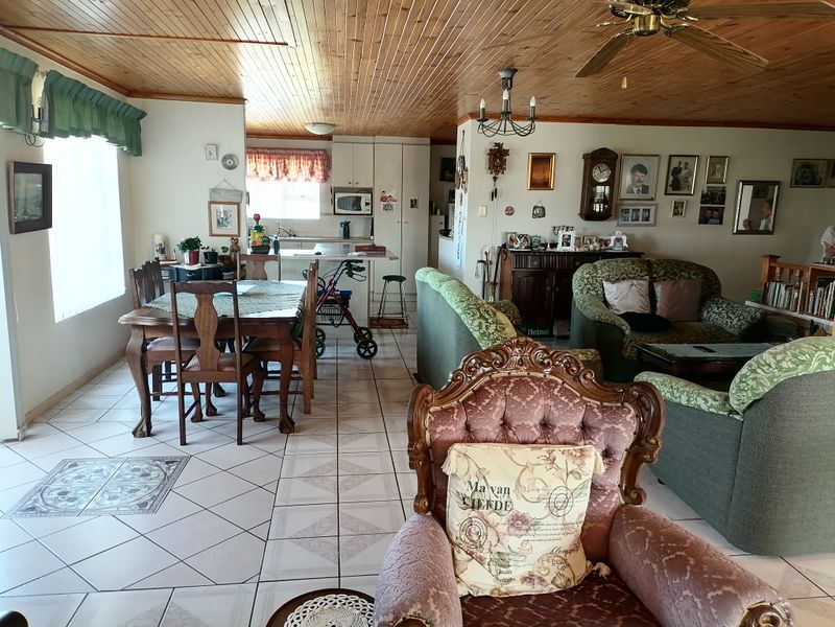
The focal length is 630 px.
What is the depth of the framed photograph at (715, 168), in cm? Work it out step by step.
Edges: (716, 155), (716, 184)
Physical size ≈ 37.3 cm
Size in pixels = 184 - 155 = 29 px
Depth = focal length · physical size / size in pixels = 630 · 37.3 / 29 = 810.3 cm
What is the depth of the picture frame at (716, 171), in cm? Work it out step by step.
Edges: (717, 155), (717, 184)
Physical size ≈ 37.0 cm
Size in pixels = 184 - 155 = 29 px
Depth = focal length · physical size / size in pixels = 630 · 37.0 / 29 = 803.8 cm
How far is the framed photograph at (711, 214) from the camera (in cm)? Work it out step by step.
Edges: (698, 215), (724, 215)
Physical size ≈ 32.5 cm
Size in pixels = 724 - 698 = 26 px
Depth = focal length · physical size / size in pixels = 630 · 32.5 / 26 = 787.5 cm
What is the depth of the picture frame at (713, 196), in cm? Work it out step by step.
Edges: (700, 195), (726, 195)
Physical size ≈ 32.6 cm
Size in pixels = 726 - 700 = 26 px
Depth = focal length · physical size / size in pixels = 630 · 32.6 / 26 = 789.9 cm
